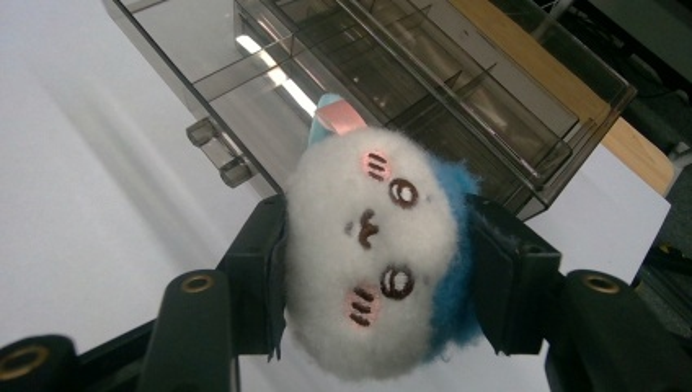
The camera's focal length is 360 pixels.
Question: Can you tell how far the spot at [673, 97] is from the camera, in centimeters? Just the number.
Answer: 142.2

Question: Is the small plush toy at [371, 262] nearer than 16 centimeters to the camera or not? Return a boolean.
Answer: True

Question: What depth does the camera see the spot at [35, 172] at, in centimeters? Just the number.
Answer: 21.0

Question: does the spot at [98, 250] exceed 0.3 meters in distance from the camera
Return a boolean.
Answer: False

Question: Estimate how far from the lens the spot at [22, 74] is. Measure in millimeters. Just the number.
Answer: 234

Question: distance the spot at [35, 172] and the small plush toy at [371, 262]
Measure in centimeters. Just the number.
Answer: 23.9

